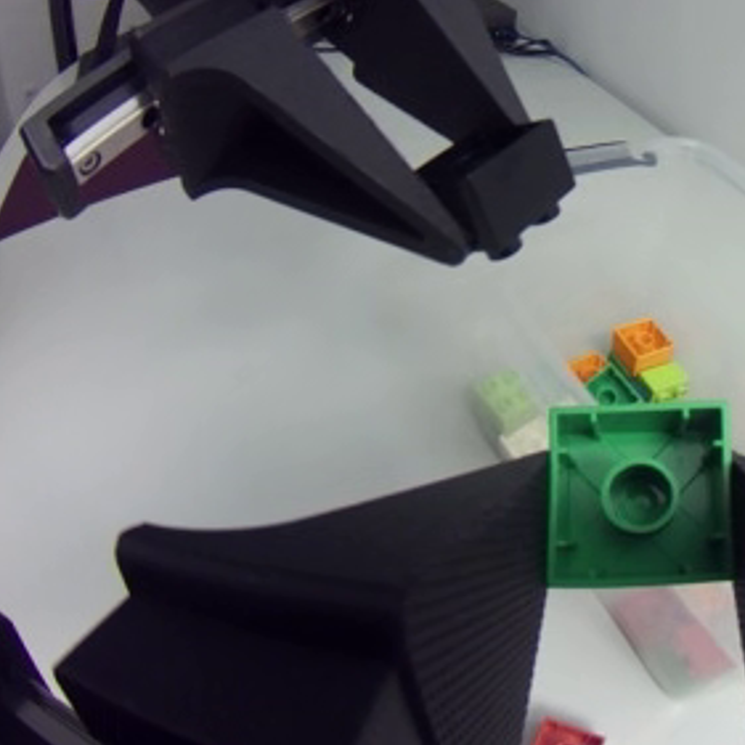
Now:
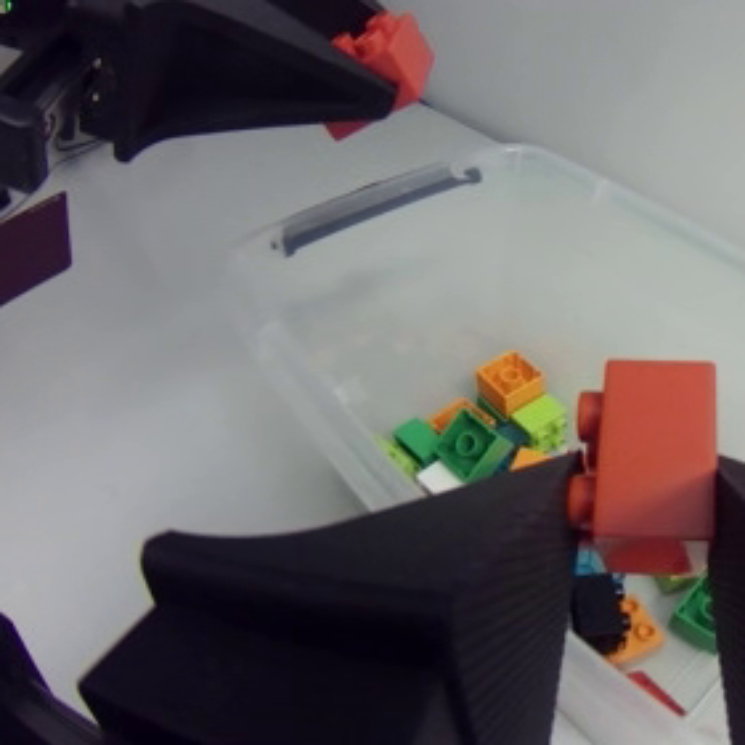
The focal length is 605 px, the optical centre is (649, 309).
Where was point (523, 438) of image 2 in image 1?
[647, 396]
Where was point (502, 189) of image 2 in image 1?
[673, 176]
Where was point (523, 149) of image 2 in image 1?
[697, 145]
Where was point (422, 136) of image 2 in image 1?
[579, 104]
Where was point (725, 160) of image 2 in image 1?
out of view
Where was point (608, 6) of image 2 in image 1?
out of view
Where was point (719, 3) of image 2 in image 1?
out of view
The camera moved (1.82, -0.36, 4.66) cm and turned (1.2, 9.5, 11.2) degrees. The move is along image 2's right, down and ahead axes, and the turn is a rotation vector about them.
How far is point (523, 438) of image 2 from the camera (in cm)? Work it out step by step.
Match in image 1: (647, 396)
Lens distortion: small
Without the rotation = (647, 396) rotated by (-1.2, -9.5, -11.2) degrees = (565, 419)
Parallax in x = 565 - 523 = 42 px
Pixels from centre = 565 - 649 = -84 px
Depth = (focal length · move right - pixels from centre · move ahead) / parallax = (605 · 1.82 - (-84) · 4.66) / 42 = (1101.1 - (-391.44)) / 42 = 1492.54 / 42 = 35.5 cm
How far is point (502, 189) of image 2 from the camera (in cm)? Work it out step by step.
Match in image 1: (673, 176)
Lens distortion: small
Without the rotation = (673, 176) rotated by (-1.2, -9.5, -11.2) degrees = (548, 196)
Parallax in x = 548 - 502 = 46 px
Pixels from centre = 548 - 649 = -101 px
Depth = (focal length · move right - pixels from centre · move ahead) / parallax = (605 · 1.82 - (-101) · 4.66) / 46 = (1101.1 - (-470.66)) / 46 = 1571.76 / 46 = 34.2 cm
